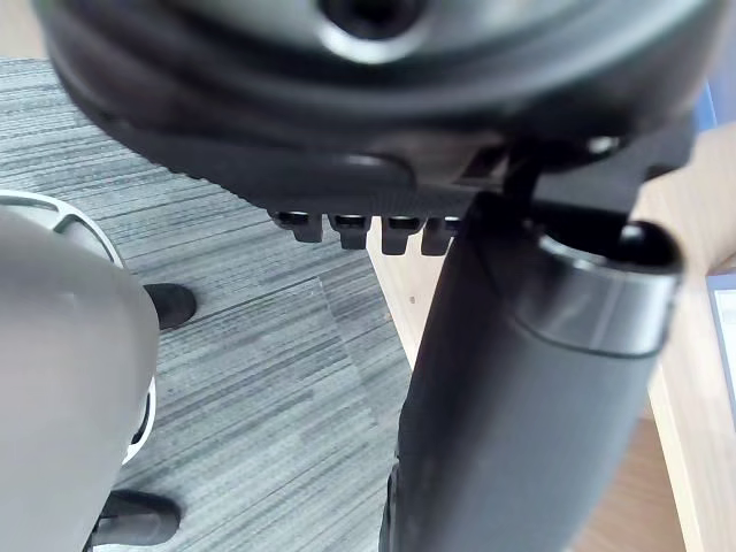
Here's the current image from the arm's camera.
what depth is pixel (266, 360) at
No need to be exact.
23 in

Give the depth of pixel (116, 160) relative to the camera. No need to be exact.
20 in

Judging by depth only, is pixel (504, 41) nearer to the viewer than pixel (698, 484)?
yes

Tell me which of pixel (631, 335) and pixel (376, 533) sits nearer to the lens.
pixel (631, 335)

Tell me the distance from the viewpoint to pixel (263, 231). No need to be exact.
23 in

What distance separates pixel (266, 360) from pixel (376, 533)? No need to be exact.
16 in

